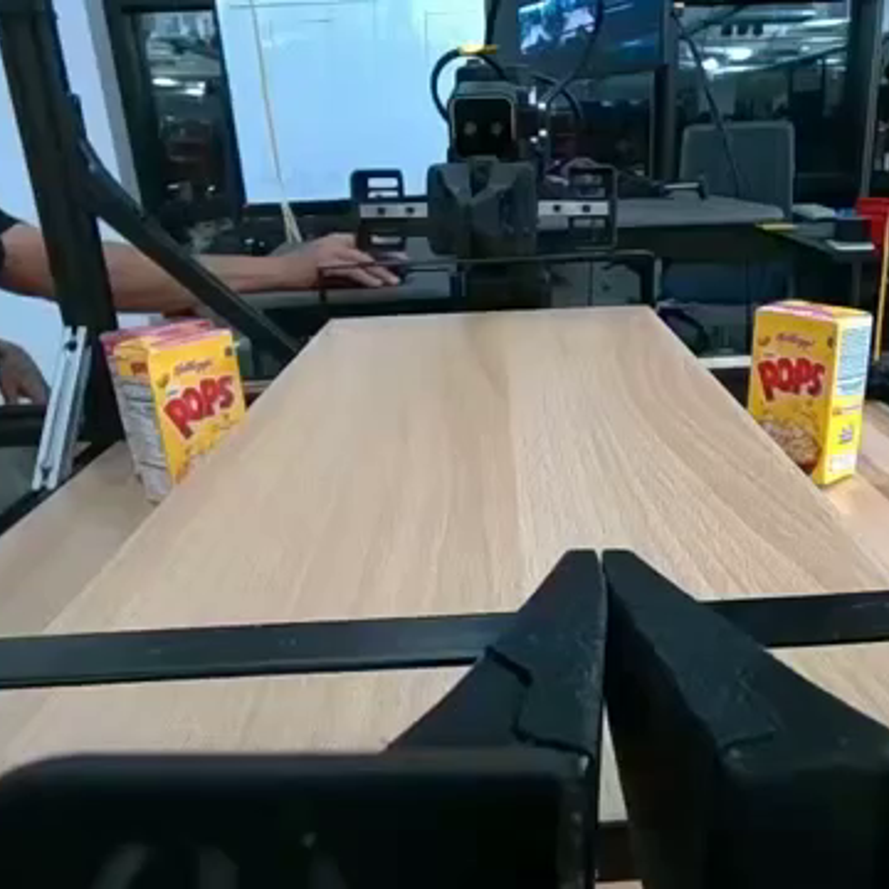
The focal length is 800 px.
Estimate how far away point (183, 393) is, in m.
0.595
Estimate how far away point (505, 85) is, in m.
0.553
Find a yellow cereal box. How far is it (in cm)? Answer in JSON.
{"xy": [808, 337], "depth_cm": 57.6}
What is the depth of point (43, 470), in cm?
65.3
